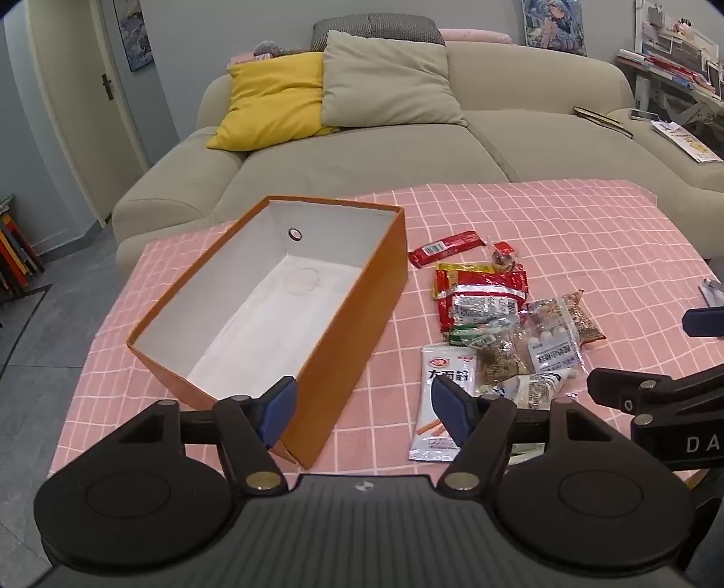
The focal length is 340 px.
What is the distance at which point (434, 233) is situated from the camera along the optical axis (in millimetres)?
532

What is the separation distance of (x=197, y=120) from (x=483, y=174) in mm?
1115

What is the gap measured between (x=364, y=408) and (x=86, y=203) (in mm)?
2392

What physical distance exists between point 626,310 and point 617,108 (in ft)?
4.392

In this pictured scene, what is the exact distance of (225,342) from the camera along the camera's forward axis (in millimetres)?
426

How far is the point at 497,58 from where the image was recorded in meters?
0.987

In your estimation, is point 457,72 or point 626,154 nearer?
point 626,154

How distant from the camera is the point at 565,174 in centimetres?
67.2

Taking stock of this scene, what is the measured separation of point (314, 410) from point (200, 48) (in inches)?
61.90

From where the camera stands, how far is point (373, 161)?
2.480ft

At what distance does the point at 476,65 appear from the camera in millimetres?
994

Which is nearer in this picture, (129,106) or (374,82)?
(374,82)

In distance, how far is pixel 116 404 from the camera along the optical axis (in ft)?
1.191

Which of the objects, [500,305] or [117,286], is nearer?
[500,305]

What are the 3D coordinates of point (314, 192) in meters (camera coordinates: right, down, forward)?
(-0.106, -0.237, 0.698)

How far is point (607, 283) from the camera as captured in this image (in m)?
0.413

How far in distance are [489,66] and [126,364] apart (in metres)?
1.428

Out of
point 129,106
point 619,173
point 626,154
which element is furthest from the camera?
point 129,106

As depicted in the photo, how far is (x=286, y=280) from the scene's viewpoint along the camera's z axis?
1.633 feet

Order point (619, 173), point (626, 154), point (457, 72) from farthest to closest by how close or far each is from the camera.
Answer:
point (457, 72) > point (626, 154) > point (619, 173)

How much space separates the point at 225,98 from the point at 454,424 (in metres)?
1.362

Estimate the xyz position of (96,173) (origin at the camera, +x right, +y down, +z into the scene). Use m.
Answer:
(-1.921, -0.923, 1.722)

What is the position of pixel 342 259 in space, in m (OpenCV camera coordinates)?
(-0.031, -0.063, 0.495)
